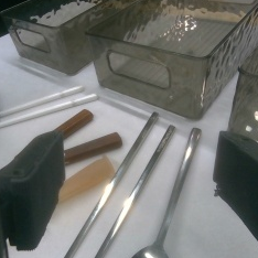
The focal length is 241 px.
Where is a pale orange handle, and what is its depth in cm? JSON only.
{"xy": [85, 179], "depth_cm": 21.8}
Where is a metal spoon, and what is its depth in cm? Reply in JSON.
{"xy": [173, 200], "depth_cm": 19.5}
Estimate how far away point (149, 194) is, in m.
0.208
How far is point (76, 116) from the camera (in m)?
0.282
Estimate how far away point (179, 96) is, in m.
0.250
